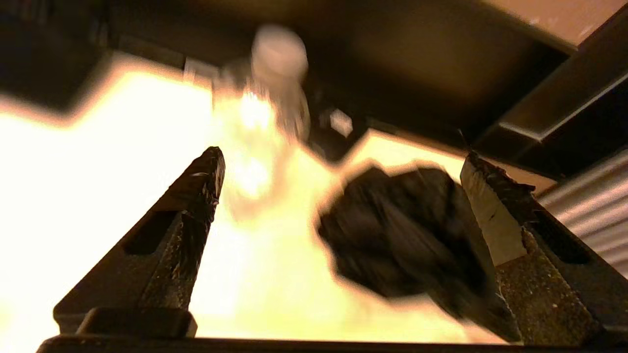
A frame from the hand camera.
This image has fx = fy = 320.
**Range to pixel <302, 206>? Roughly is fine.**
37 centimetres

**please estimate depth for pixel <26, 187>
Roughly is fine.**
28 centimetres

**At what distance from the camera does pixel <348, 285> appear? Roughly is fine.**
32 centimetres

**Which is at a greater distance from the camera, pixel <613, 284> or pixel <363, 174>?**
Pixel <363, 174>

**How much distance separates the camera from pixel <506, 250>? Roughly is fine.**
9 centimetres

**Guess how far pixel <108, 201> is from the lens. Roughly is fine.**
30 centimetres

**How far would I have to move to get from pixel <348, 285> to pixel <302, 206> in a straight line? Roughly is fine.**
10 centimetres

